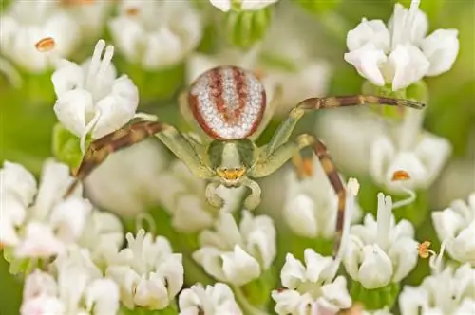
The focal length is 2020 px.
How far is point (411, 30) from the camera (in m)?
0.08
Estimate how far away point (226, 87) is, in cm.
7.9
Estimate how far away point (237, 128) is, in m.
0.08
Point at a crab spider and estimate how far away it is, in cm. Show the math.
Location: (233, 135)
Edges: (87, 149), (421, 106)
Size in the image = sqrt((421 - 87)**2 + (149 - 106)**2) = 337 px
Actual size ~ 1.3 cm
Distance from the camera = focal length * actual size / size in the image = 2020 * 1.3 / 337 = 7.8 cm
